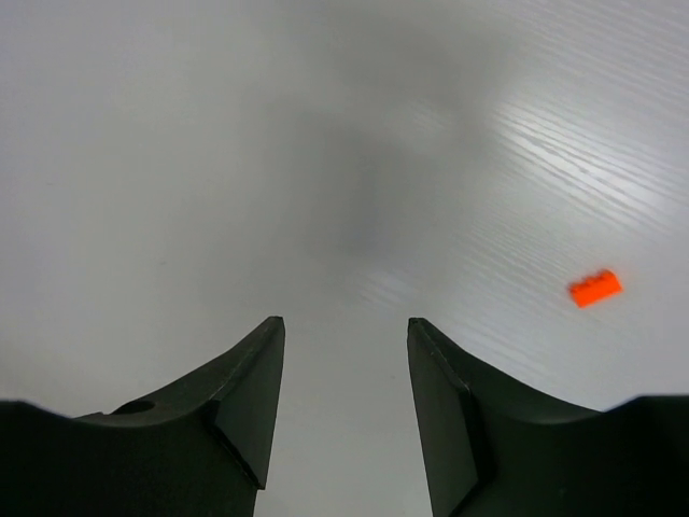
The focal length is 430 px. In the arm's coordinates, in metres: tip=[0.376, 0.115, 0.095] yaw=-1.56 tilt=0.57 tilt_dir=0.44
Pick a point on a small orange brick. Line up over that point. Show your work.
Small orange brick: pixel (596, 288)
Where the gripper would land: (393, 238)
Offset right in the image ≈ 0.113 m
Offset up in the image ≈ -0.019 m
Image right, in the arm's axes = (cos(yaw), sin(yaw)) = (cos(-1.56), sin(-1.56)) = (0.011, -1.000)
Image up, in the arm's axes = (-sin(yaw), cos(yaw)) = (1.000, 0.011)
Move = offset right × image right + offset up × image up = 0.113 × (0.011, -1.000) + (-0.019) × (1.000, 0.011) = (-0.018, -0.113) m
Goal = tip + move = (0.376, 0.115) + (-0.018, -0.113) = (0.358, 0.002) m
Length of the move = √((-0.018)² + (-0.113)²) = 0.114 m
Already lined up (within 0.02 m)? 0.114 ≥ 0.02, so no
